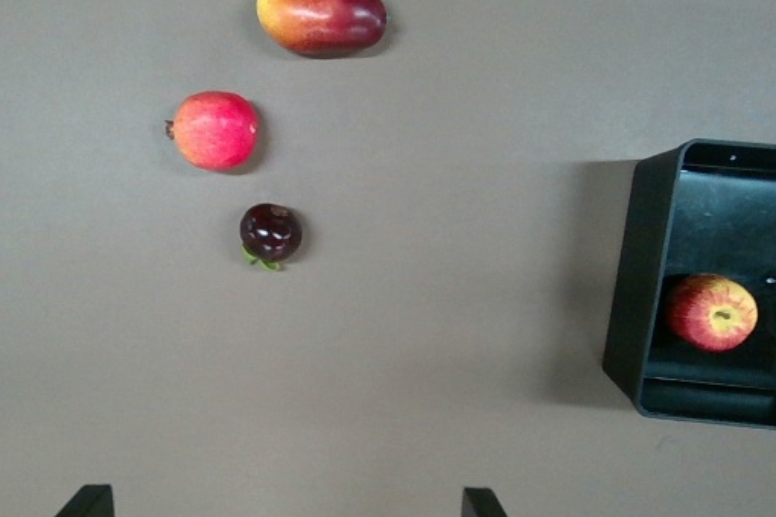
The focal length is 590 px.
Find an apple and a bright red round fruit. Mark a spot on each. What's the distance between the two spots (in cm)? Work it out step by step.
Apple: pixel (711, 312), depth ~ 53.7 cm
Bright red round fruit: pixel (215, 130), depth ~ 53.8 cm
Difference across the image ~ 48.5 cm
Depth difference = 53.8 - 53.7 = 0.1 cm
Straight-line distance = sqrt(difference across the image**2 + depth difference**2) = sqrt(48.5**2 + 0.1**2) = 48.5 cm
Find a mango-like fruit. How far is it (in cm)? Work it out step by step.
Location: (321, 15)
Opposite edges: (261, 26), (385, 8)
Size in pixels = sqrt((385 - 261)**2 + (26 - 8)**2) = 125 px
Physical size ~ 11.5 cm
Distance = focal length * physical size / size in pixels = 590 * 11.5 / 125 = 54.3 cm
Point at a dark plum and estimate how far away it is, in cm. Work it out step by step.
Location: (271, 233)
Opposite edges: (270, 204), (270, 269)
Size in pixels = 269 - 204 = 65 px
Physical size ~ 6.5 cm
Distance = focal length * physical size / size in pixels = 590 * 6.5 / 65 = 59.0 cm
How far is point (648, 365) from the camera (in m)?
0.613
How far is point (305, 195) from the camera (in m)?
0.610
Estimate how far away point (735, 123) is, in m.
0.573
